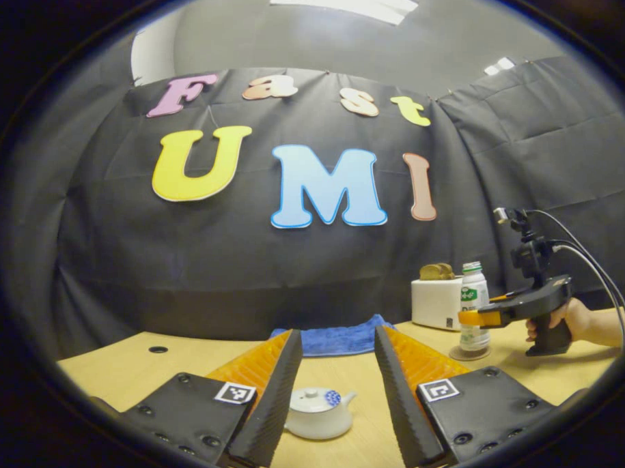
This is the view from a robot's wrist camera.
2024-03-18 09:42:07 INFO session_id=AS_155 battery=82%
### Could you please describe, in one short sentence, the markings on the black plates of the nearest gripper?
Each plate has a square black-and-white marker on it.

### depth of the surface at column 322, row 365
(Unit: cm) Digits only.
40

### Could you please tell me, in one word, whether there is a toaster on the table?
Yes

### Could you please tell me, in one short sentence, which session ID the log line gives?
The session ID is AS_155.

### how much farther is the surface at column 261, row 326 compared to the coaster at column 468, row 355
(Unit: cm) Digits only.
29

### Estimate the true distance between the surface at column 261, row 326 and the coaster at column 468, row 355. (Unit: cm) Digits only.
55

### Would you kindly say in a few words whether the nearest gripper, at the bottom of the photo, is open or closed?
It is open.

